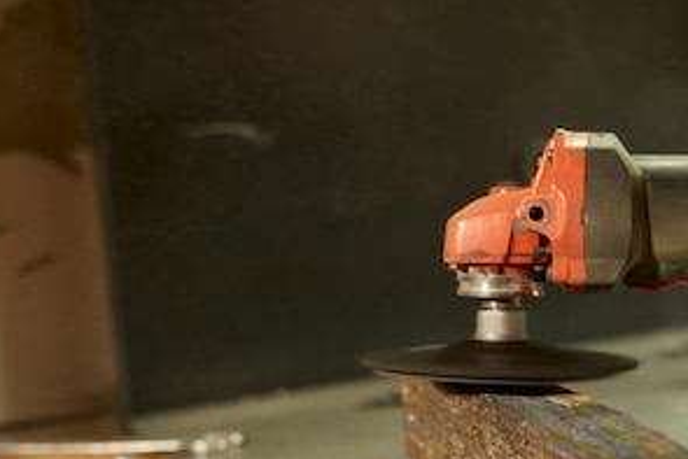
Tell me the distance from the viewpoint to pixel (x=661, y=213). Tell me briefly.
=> Measured from the camera, pixel (x=661, y=213) is 96.3 cm away.
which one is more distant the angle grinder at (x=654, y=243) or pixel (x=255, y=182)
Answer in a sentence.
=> Looking at the angle grinder at (x=654, y=243) and pixel (x=255, y=182), the one further back is pixel (x=255, y=182).
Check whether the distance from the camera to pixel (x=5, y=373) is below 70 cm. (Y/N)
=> N.
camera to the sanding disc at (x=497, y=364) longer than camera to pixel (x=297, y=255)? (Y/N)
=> N.
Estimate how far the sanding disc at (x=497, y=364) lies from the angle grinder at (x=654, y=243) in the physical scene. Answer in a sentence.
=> The distance separating the angle grinder at (x=654, y=243) and the sanding disc at (x=497, y=364) is roughly 9.3 cm.
